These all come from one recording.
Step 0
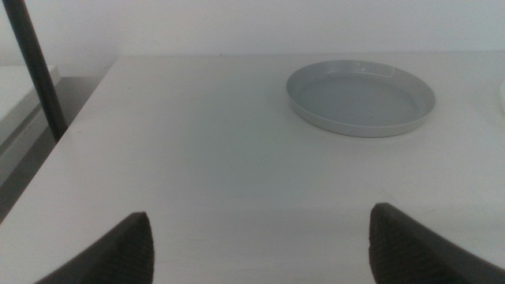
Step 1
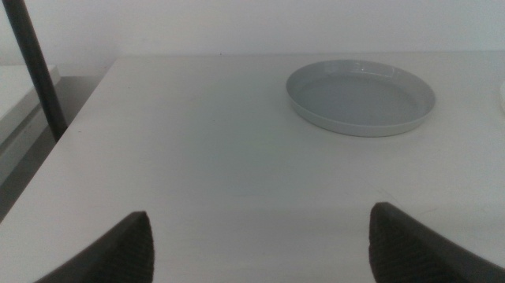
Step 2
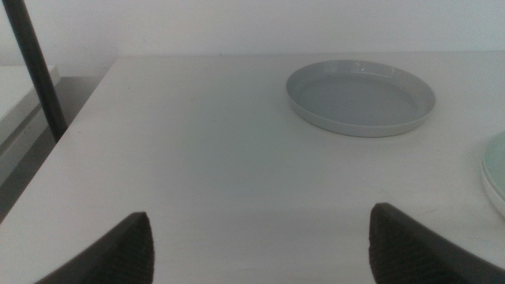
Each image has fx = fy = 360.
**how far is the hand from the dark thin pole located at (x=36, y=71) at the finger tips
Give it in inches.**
15.3 inches

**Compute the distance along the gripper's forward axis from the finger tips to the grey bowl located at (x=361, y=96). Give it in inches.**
14.8 inches

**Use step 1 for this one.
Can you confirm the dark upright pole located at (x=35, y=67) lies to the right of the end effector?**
no

